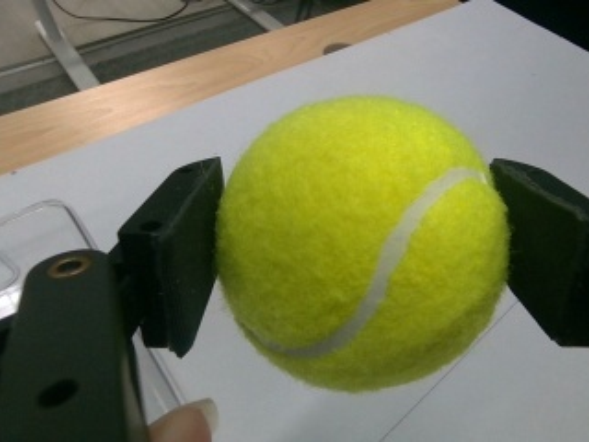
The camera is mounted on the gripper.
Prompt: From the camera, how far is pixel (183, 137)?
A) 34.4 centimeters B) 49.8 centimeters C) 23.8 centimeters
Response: A

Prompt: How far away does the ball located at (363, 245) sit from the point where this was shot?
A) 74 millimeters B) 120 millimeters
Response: A

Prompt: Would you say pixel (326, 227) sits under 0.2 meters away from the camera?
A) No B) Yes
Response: B

